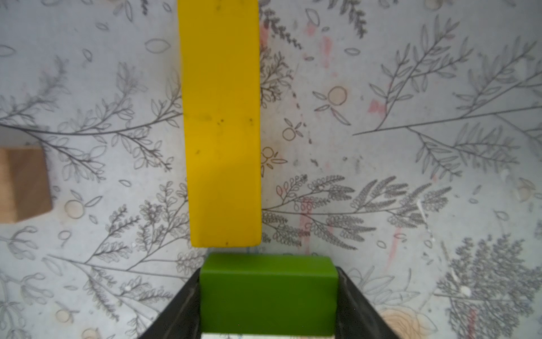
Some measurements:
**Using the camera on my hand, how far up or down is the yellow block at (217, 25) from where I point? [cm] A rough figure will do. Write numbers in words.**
ten centimetres up

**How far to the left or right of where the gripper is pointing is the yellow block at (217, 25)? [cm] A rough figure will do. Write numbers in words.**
two centimetres to the left

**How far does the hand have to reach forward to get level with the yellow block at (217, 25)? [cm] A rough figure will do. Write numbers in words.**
two centimetres

